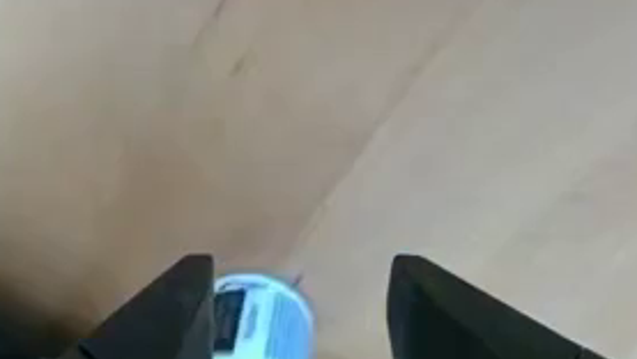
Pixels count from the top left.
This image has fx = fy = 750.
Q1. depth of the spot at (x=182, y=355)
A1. Roughly 8.0 centimeters.

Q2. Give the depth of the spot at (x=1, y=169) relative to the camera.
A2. Roughly 21.9 centimeters.

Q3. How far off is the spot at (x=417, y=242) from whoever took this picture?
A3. Roughly 21.1 centimeters from the viewpoint.

